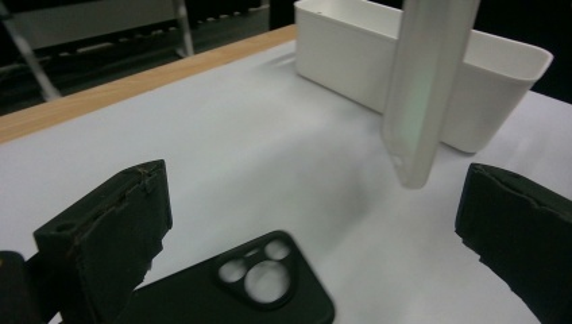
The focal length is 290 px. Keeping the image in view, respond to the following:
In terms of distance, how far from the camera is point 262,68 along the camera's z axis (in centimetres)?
44.3

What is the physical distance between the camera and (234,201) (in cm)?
25.7

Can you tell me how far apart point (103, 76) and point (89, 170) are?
5.563 ft

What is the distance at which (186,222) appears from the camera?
239 millimetres

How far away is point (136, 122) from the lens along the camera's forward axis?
1.095 ft

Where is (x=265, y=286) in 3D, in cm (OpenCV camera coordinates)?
(-1.3, 8.4, 19.6)

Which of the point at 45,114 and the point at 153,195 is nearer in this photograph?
the point at 153,195

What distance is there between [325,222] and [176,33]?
7.520 ft

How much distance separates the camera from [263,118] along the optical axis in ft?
1.152

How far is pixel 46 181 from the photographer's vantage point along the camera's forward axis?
0.865 ft

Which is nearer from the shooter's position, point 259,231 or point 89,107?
point 259,231

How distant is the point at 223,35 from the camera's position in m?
2.179

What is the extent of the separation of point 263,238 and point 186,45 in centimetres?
178.5

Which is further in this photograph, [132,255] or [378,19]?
[378,19]

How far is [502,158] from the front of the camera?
1.042ft

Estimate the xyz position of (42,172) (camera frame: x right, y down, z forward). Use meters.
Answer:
(-0.227, 0.010, 0.271)

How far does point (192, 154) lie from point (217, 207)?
0.076 m

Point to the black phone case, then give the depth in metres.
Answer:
[250, 284], 0.197 metres
